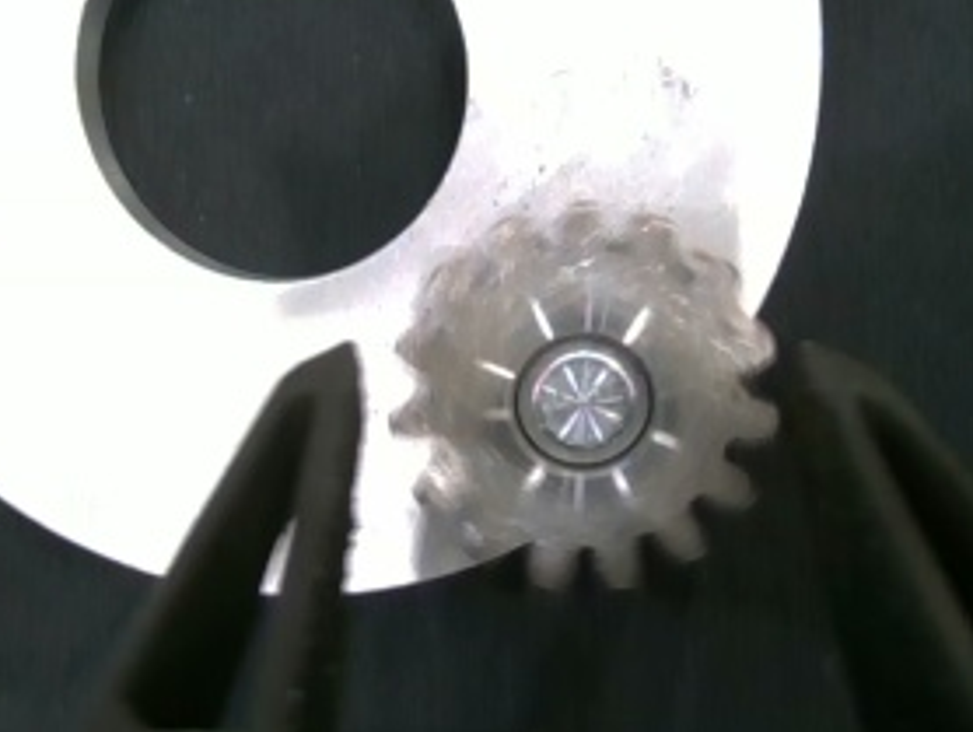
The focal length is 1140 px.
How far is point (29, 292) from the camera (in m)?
0.153
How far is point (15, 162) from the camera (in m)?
0.150
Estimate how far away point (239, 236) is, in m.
0.156
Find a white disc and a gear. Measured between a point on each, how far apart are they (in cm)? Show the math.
White disc: pixel (78, 355), depth ≈ 15.5 cm
Gear: pixel (582, 344), depth ≈ 11.2 cm
Gap in the image plane ≈ 6.4 cm
Depth gap = 15.5 - 11.2 = 4.3 cm
Straight-line distance = √(gap in the image plane² + depth gap²) = √(6.4² + 4.3²) = 7.7 cm
